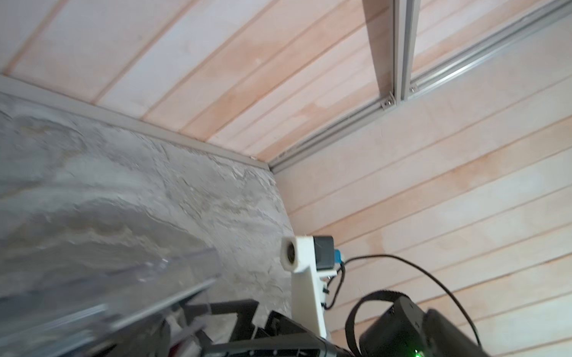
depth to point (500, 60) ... 22.9 in.
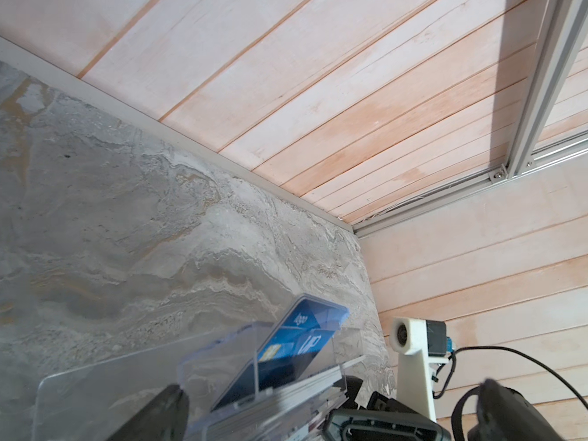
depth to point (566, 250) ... 21.7 in.
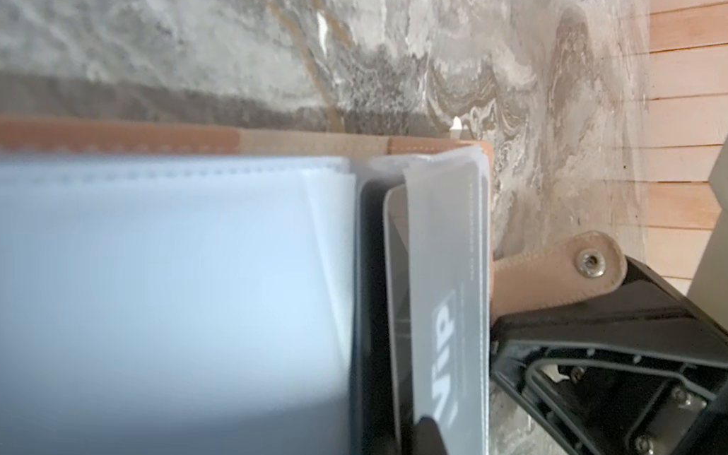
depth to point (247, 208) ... 2.7 in.
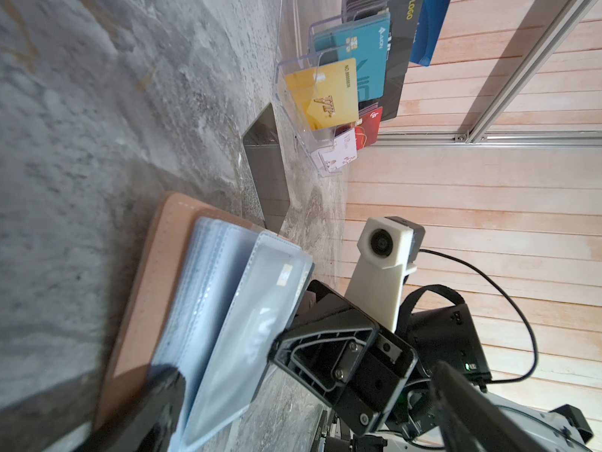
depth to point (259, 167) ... 6.8 in.
